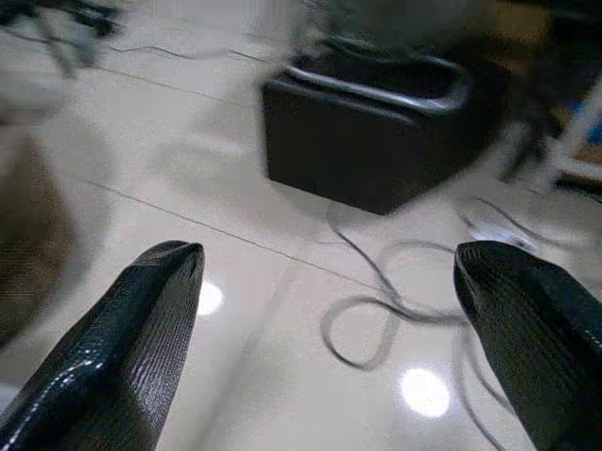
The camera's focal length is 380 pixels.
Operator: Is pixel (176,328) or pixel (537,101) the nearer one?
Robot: pixel (176,328)
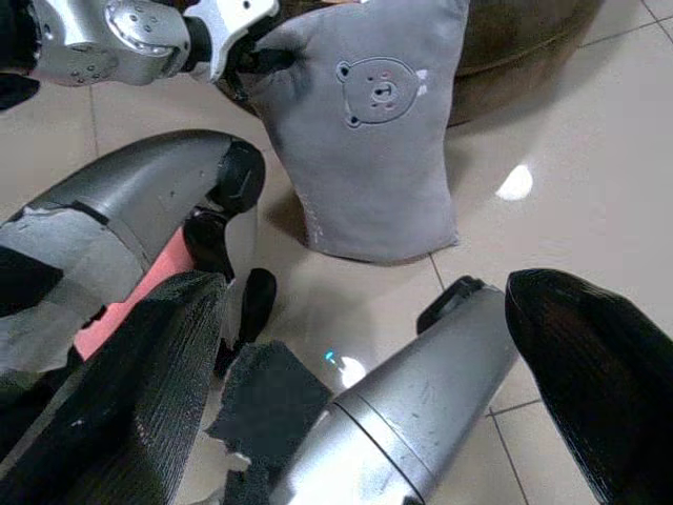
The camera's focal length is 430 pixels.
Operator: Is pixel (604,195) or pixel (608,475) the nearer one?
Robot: pixel (608,475)
